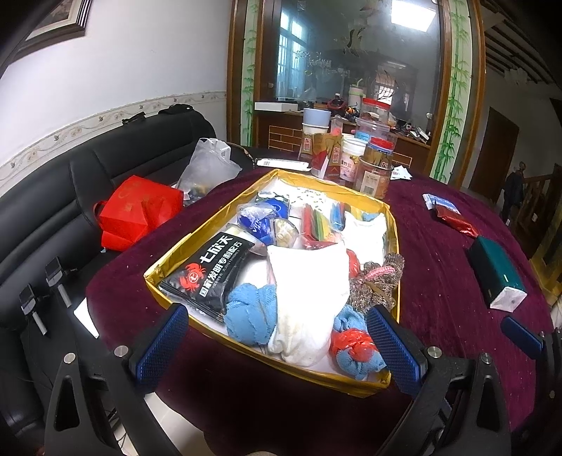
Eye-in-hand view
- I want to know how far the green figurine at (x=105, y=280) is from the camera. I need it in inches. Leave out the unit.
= not visible
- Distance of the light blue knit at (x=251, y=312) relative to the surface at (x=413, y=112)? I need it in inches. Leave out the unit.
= 59.5
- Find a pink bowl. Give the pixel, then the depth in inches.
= not in frame
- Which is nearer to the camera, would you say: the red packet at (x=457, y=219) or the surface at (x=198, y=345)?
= surface at (x=198, y=345)
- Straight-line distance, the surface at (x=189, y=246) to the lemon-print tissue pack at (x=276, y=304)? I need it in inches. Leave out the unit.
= not in frame
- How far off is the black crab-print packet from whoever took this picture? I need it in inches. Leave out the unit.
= 7.7
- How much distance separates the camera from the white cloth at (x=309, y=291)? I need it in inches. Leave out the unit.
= 7.2
